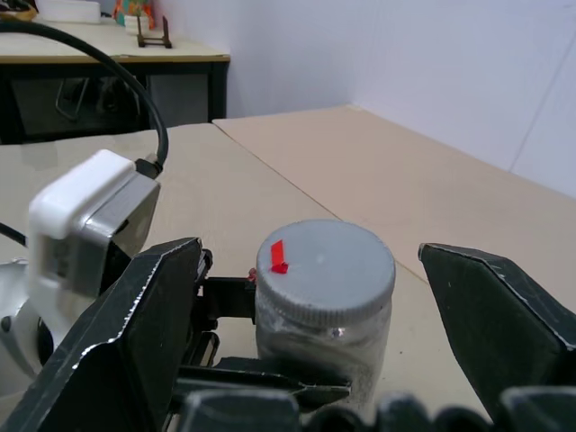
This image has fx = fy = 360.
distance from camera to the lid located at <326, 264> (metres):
0.121
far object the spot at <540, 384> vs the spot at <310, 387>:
spot at <310, 387>
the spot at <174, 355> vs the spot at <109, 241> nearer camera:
spot at <174, 355>
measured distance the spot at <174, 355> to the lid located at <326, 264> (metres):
0.060
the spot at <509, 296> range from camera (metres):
0.067
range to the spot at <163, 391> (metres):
0.070
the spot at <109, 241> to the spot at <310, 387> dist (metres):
0.084
